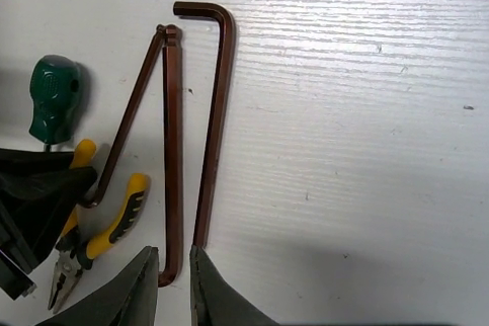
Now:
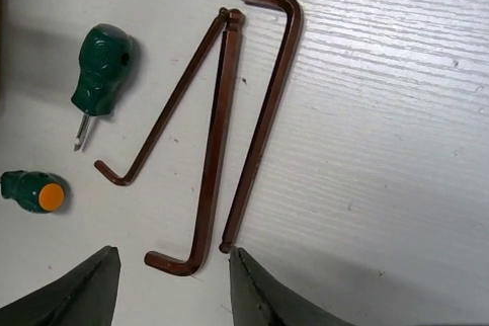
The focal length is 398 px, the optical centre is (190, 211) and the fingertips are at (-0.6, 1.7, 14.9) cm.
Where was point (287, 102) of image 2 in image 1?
[234, 106]
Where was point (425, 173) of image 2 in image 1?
[370, 155]
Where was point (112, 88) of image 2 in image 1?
[67, 115]
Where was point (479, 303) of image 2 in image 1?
[439, 270]
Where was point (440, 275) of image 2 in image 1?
[401, 250]
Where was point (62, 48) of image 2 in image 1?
[13, 83]
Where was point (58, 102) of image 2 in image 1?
[17, 135]
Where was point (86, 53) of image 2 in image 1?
[36, 85]
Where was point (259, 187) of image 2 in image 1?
[221, 190]
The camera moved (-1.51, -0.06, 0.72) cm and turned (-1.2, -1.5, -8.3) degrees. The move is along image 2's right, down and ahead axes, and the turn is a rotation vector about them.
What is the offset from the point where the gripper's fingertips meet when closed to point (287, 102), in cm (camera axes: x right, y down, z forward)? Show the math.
Same point in image 1: (234, 106)
Lens distortion: small
Corrected for the turn = (234, 106) rotated by (1.2, 1.5, 8.3) degrees = (260, 105)
Parallax in x = 260 - 287 = -27 px
Pixels from centre = 260 - 190 = 70 px
Depth = (focal length · move right - pixels from centre · move ahead) / parallax = (398 · (-1.51) - 70 · 0.72) / (-27) = (-600.98 - 50.4) / (-27) = -651.38 / (-27) = 24.1 cm
Right of the camera = (x - centre x) · depth / focal length = (287 - 190) · 24.1 / 398 = 5.9 cm
Down from the camera = (y - centre y) · depth / focal length = (102 - 211) · 24.1 / 398 = -6.6 cm
From the fingertips = (right, down, depth) - fingertips = (5.9, -6.6, 24.1) - (-0.6, 1.7, 14.9) = (6.5, -8.3, 9.2) cm
Is that point where the fingertips would close? no
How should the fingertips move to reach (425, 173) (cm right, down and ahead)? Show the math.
Same point in image 1: (370, 155)
Lens distortion: small
Corrected for the turn = (370, 155) rotated by (1.2, 1.5, 8.3) degrees = (390, 174)
Parallax in x = 390 - 425 = -35 px
Pixels from centre = 390 - 190 = 200 px
Depth = (focal length · move right - pixels from centre · move ahead) / parallax = (398 · (-1.51) - 200 · 0.72) / (-35) = (-600.98 - 144) / (-35) = -744.98 / (-35) = 21.3 cm
Right of the camera = (x - centre x) · depth / focal length = (425 - 190) · 21.3 / 398 = 12.6 cm
Down from the camera = (y - centre y) · depth / focal length = (173 - 211) · 21.3 / 398 = -2.0 cm
From the fingertips = (right, down, depth) - fingertips = (12.6, -2.0, 21.3) - (-0.6, 1.7, 14.9) = (13.2, -3.7, 6.4) cm
Is that point where the fingertips would close? no
